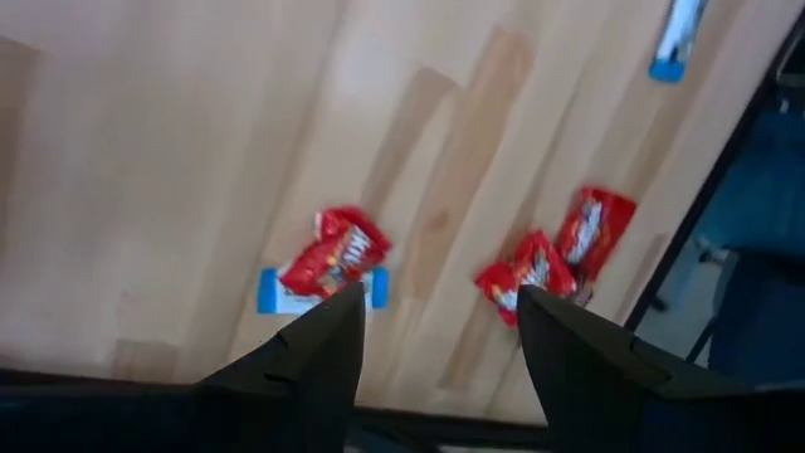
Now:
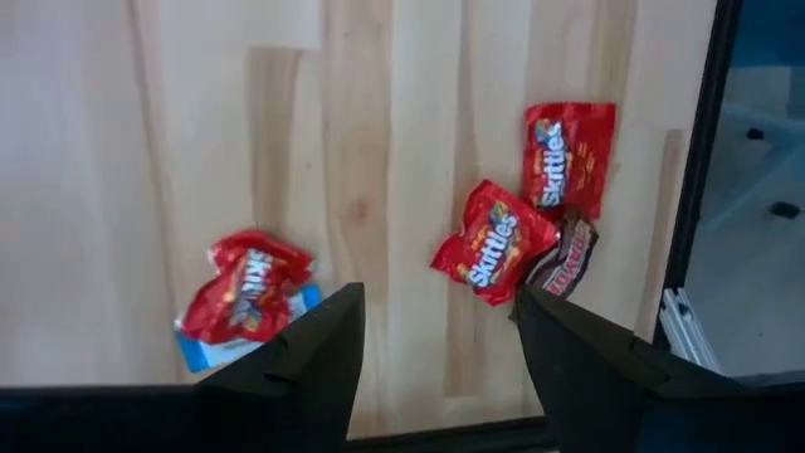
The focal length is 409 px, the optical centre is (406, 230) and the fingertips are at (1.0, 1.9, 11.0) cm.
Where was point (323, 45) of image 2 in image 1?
[469, 86]
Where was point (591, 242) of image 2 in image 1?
[588, 298]
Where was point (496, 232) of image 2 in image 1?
[535, 270]
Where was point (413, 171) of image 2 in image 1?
[490, 204]
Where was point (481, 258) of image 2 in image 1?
[518, 286]
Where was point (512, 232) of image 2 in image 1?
[545, 274]
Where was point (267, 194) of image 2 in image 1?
[377, 185]
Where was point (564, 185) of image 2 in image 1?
[586, 251]
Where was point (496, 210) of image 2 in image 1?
[539, 254]
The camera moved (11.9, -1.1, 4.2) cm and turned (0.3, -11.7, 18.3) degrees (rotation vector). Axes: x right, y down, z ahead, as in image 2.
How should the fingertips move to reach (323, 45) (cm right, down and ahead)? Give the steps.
In image 1: (469, 86)
Lens distortion: small
Without the rotation = (469, 86) rotated by (-0.3, 11.7, -18.3) degrees = (505, 56)
Parallax in x = 505 - 323 = 182 px
Pixels from centre = 505 - 406 = 99 px
Depth = (focal length * move right - pixels from centre * move ahead) / parallax = (409 * 11.9 - 99 * 4.2) / 182 = (4867.1 - 415.8) / 182 = 4451.3 / 182 = 24.5 cm
Right of the camera = (x - centre x) * depth / focal length = (323 - 406) * 24.5 / 409 = -5.0 cm
Down from the camera = (y - centre y) * depth / focal length = (45 - 230) * 24.5 / 409 = -11.1 cm
Offset = (right, down, depth) - fingertips = (-5.0, -11.1, 24.5) - (1.0, 1.9, 11.0) = (-6.0, -13.0, 13.5) cm
Between the fingers? no
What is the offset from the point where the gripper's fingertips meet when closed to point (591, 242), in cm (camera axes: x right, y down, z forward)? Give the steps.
In image 1: (588, 298)
Lens distortion: small
Without the rotation = (588, 298) rotated by (-0.3, 11.7, -18.3) degrees = (714, 226)
Parallax in x = 714 - 591 = 123 px
Pixels from centre = 714 - 406 = 308 px
Depth = (focal length * move right - pixels from centre * move ahead) / parallax = (409 * 11.9 - 308 * 4.2) / 123 = (4867.1 - 1293.6) / 123 = 3573.5 / 123 = 29.1 cm
Right of the camera = (x - centre x) * depth / focal length = (591 - 406) * 29.1 / 409 = 13.2 cm
Down from the camera = (y - centre y) * depth / focal length = (242 - 230) * 29.1 / 409 = 0.9 cm
Offset = (right, down, depth) - fingertips = (13.2, 0.9, 29.1) - (1.0, 1.9, 11.0) = (12.2, -1.0, 18.1) cm
Between the fingers? no
